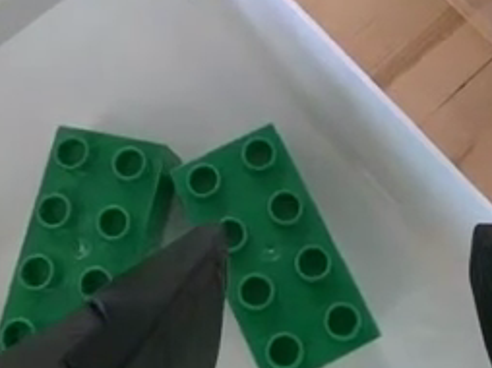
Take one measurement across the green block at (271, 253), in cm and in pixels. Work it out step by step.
Physical size ≈ 6.3 cm
Edge pixels: (219, 149), (325, 362)
Size in the image = sqrt((325 - 219)^2 + (362 - 149)^2) = 238 px
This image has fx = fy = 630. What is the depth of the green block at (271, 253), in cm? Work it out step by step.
Depth = focal length * physical size / size in the image = 630 * 6.3 / 238 = 16.7 cm
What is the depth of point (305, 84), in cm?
19.0
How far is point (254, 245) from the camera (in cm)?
16.8
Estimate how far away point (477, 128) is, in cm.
20.0
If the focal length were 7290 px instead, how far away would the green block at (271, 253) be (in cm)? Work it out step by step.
Depth = focal length * physical size / size in the image = 7290 * 6.3 / 238 = 193.0 cm
